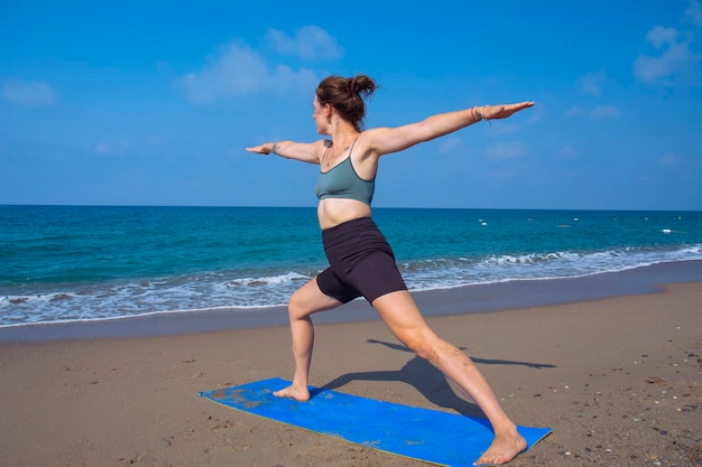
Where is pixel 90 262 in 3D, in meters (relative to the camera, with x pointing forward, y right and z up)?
(17.59, -8.00, -0.89)

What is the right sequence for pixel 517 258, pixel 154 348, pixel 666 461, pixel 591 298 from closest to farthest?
pixel 666 461
pixel 154 348
pixel 591 298
pixel 517 258

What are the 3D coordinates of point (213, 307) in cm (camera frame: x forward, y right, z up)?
(954, -229, -123)

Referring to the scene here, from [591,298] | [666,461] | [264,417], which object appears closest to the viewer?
[666,461]

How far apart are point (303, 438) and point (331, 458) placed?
39cm

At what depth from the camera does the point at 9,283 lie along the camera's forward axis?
13.0 meters

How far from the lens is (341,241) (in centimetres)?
372

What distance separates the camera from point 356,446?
3.53 m

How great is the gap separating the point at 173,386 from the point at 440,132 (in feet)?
10.6

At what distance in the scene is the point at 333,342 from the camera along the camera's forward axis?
6.72 metres

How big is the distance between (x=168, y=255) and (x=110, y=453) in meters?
17.8

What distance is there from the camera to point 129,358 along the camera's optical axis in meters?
5.95

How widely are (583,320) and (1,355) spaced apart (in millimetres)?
7265

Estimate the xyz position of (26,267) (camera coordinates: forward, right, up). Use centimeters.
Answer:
(1647, -932, -97)

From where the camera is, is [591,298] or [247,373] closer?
[247,373]

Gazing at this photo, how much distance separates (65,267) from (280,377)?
13157mm

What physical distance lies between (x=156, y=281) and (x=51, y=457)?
10.3 m

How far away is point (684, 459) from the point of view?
3137 mm

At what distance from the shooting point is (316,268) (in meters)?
16.6

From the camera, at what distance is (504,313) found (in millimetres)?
8766

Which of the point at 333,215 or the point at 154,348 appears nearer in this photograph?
the point at 333,215

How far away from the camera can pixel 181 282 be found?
13.1m

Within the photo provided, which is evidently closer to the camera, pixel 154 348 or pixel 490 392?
pixel 490 392
